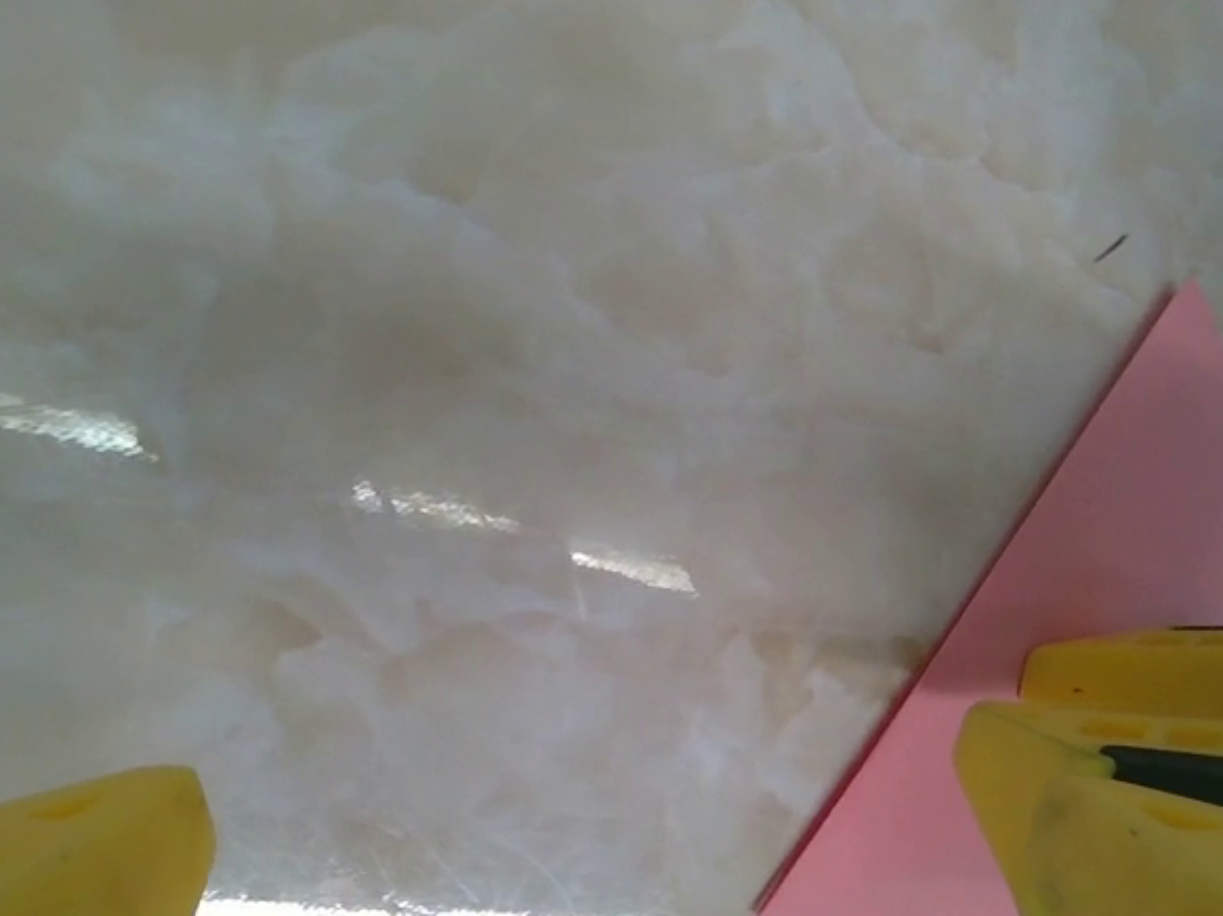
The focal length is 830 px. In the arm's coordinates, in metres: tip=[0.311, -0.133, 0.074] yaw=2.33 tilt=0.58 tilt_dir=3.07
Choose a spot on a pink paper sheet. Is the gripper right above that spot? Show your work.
Pink paper sheet: at (1163, 524)
Spot straight below the gripper: (472, 675)
Gap right in the picture ≈ 0.185 m
Gap up in the picture ≈ 0.023 m
Picture right, in the arm's axes = (cos(yaw), sin(yaw)) = (cos(2.33), sin(2.33)) = (-0.688, 0.725)
Picture up, in the arm's axes = (-sin(yaw), cos(yaw)) = (-0.725, -0.688)
Move = gap right × picture right + gap up × picture up = 0.185 × (-0.688, 0.725) + 0.023 × (-0.725, -0.688) = (-0.144, 0.118) m
New position = tip + move = (0.311, -0.133) + (-0.144, 0.118) = (0.167, -0.015) m
Length of the move = √((-0.144)² + 0.118²) = 0.186 m
Lined up (within 0.02 m)? 0.186 ≥ 0.02, so no
